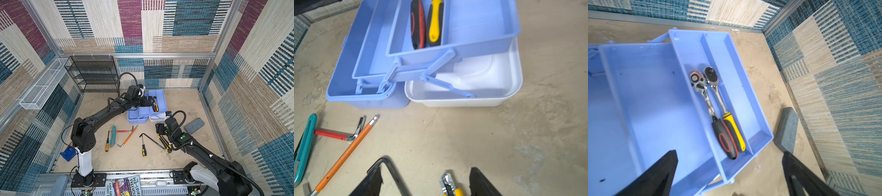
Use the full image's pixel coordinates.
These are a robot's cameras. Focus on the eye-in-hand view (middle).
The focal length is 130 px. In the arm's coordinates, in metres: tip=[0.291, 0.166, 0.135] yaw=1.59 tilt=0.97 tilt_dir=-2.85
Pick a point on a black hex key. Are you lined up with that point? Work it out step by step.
Black hex key: at (400, 181)
Going straight down, the gripper lands at: (452, 173)
Gap right in the picture ≈ -0.088 m
Gap up in the picture ≈ -0.011 m
Picture right, in the arm's axes = (cos(yaw), sin(yaw)) = (cos(1.59), sin(1.59)) = (-0.019, 1.000)
Picture up, in the arm's axes = (-sin(yaw), cos(yaw)) = (-1.000, -0.019)
Move = gap right · picture right + gap up · picture up = -0.088 · (-0.019, 1.000) + (-0.011) · (-1.000, -0.019) = (0.013, -0.088) m
New position = tip + move = (0.291, 0.166) + (0.013, -0.088) = (0.304, 0.078) m
Distance to move = √(0.013² + (-0.088)²) = 0.089 m
Lined up (within 0.02 m)? 0.089 ≥ 0.02, so no
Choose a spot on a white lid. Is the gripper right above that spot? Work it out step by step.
White lid: at (473, 83)
Going straight down, the gripper lands at: (452, 173)
Gap right in the picture ≈ 0.050 m
Gap up in the picture ≈ 0.131 m
Picture right, in the arm's axes = (cos(yaw), sin(yaw)) = (cos(1.59), sin(1.59)) = (-0.019, 1.000)
Picture up, in the arm's axes = (-sin(yaw), cos(yaw)) = (-1.000, -0.019)
Move = gap right · picture right + gap up · picture up = 0.050 · (-0.019, 1.000) + 0.131 · (-1.000, -0.019) = (-0.132, 0.048) m
New position = tip + move = (0.291, 0.166) + (-0.132, 0.048) = (0.159, 0.214) m
Distance to move = √((-0.132)² + 0.048²) = 0.140 m
Lined up (within 0.02 m)? 0.140 ≥ 0.02, so no
